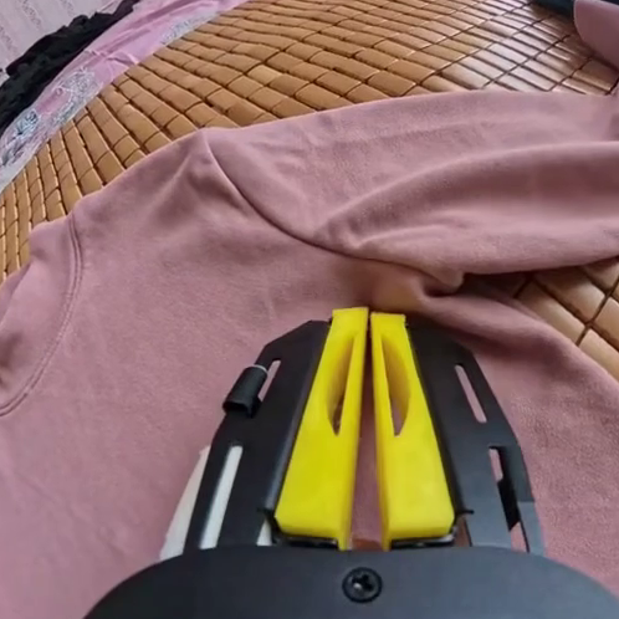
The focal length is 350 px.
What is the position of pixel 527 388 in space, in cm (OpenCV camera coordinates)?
(11.4, 4.3, 15.9)

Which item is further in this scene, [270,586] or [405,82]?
[405,82]

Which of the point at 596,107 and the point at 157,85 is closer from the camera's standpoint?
the point at 596,107

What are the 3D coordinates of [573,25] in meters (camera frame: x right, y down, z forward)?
(0.347, -0.408, 0.298)

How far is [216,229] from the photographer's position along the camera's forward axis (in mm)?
257

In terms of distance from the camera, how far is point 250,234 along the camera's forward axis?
24.7 centimetres

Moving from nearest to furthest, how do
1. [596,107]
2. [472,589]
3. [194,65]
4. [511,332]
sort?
[472,589] → [511,332] → [596,107] → [194,65]

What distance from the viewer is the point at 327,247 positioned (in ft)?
0.73

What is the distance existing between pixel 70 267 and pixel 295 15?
0.47 metres

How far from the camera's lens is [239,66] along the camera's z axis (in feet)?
1.27

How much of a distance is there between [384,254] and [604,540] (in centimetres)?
20.7

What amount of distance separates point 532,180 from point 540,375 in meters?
0.14

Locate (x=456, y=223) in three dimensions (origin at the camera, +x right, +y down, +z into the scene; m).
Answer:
(0.092, -0.056, 0.206)

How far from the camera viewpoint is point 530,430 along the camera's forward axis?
151mm

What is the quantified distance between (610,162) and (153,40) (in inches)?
30.11

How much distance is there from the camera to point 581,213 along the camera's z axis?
0.628 feet

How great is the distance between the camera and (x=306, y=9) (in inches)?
17.08

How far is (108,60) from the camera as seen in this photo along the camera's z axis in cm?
56.9

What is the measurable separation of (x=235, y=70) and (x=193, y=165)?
0.683ft

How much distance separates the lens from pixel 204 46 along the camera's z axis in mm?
447

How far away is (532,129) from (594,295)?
0.15m

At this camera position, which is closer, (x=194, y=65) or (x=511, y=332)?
(x=511, y=332)

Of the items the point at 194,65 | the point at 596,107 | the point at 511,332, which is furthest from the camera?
the point at 194,65
